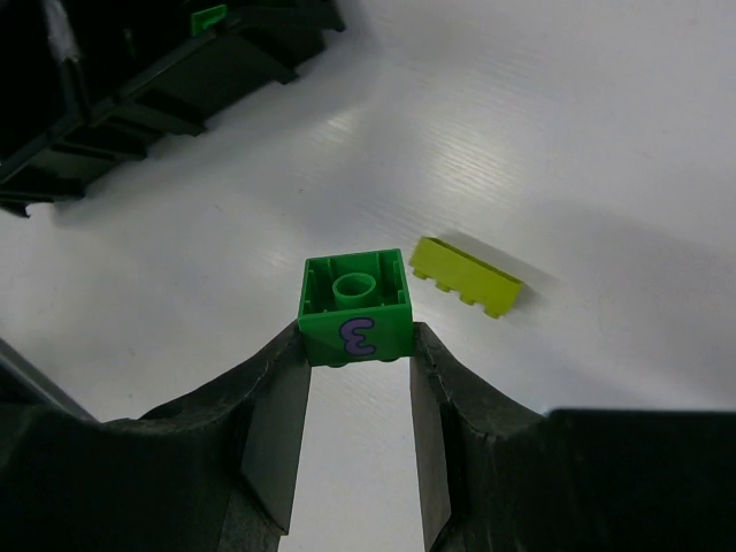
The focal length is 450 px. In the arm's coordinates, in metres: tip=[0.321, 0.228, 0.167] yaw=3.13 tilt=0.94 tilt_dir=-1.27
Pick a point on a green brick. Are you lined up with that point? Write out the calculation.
Green brick: at (353, 300)
Going straight down, the gripper lands at: (361, 329)
Gap right in the image ~ 0.005 m
Gap up in the image ~ 0.010 m
Image right, in the arm's axes = (cos(yaw), sin(yaw)) = (cos(3.13), sin(3.13)) = (-1.000, 0.012)
Image up, in the arm's axes = (-sin(yaw), cos(yaw)) = (-0.012, -1.000)
Move = gap right * image right + gap up * image up = 0.005 * (-1.000, 0.012) + 0.010 * (-0.012, -1.000) = (-0.005, -0.010) m
New position = tip + move = (0.321, 0.228) + (-0.005, -0.010) = (0.316, 0.218) m
Distance to move = sqrt((-0.005)**2 + (-0.010)**2) = 0.011 m
Lined up (within 0.02 m)? 0.011 < 0.02, so yes
